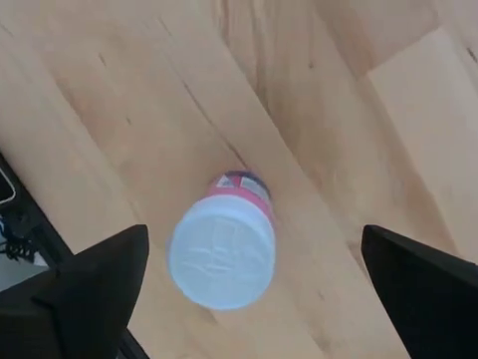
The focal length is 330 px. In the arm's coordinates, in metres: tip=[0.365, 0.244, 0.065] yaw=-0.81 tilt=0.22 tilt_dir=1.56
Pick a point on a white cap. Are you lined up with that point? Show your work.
White cap: at (222, 250)
Where the gripper would land: (259, 236)
Gap right in the picture ≈ -0.012 m
Gap up in the picture ≈ -0.004 m
Picture right, in the arm's axes = (cos(yaw), sin(yaw)) = (cos(-0.81), sin(-0.81)) = (0.689, -0.724)
Picture up, in the arm's axes = (-sin(yaw), cos(yaw)) = (0.724, 0.689)
Move = gap right × picture right + gap up × picture up = -0.012 × (0.689, -0.724) + (-0.004) × (0.724, 0.689) = (-0.011, 0.006) m
New position = tip + move = (0.365, 0.244) + (-0.011, 0.006) = (0.354, 0.250) m
Length of the move = √((-0.011)² + 0.006²) = 0.013 m
Lined up (within 0.02 m)? 0.013 < 0.02, so yes
